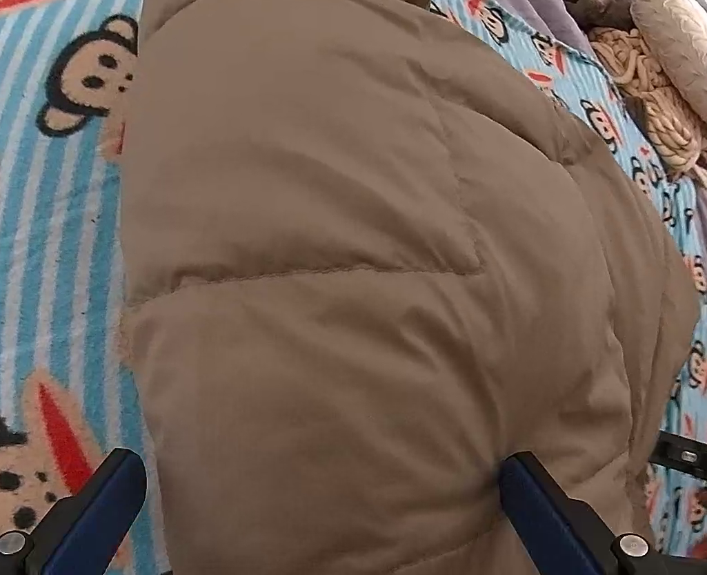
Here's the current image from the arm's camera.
The puffy tan quilted jacket near (357, 288) lies at roughly 0.092 m from the camera.
Along the camera's viewing axis, the spot at (476, 357) is 0.101 m out.
Between the spot at (290, 114) and the spot at (516, 50), the lens is nearest to the spot at (290, 114).
distance from the spot at (418, 538) to the puffy tan quilted jacket near (357, 288) is roughly 0.061 m
The range from the camera to the spot at (539, 435) is 0.117 m.
The depth at the spot at (286, 265) is 0.094 m.
